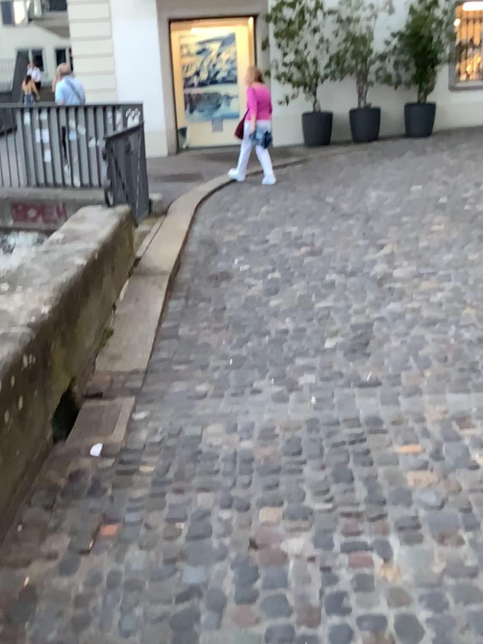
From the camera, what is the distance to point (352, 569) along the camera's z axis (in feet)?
8.73

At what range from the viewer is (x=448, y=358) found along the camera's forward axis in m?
4.45

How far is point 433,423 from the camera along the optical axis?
12.0 feet

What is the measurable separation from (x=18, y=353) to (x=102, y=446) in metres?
0.70

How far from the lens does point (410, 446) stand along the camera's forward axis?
3.47 meters

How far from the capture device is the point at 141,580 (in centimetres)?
270

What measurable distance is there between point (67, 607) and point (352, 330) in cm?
283

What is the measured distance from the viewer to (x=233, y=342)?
16.4ft

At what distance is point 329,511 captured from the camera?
301cm

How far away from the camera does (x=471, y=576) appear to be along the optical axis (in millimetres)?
2570

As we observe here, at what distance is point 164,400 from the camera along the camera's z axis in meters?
4.22

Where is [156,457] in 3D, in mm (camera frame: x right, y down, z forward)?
(-372, 593, 3581)

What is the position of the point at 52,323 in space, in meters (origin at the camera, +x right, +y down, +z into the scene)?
(-0.92, 0.01, 3.94)

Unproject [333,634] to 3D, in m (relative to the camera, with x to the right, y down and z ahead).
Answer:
(0.26, 0.89, 2.36)
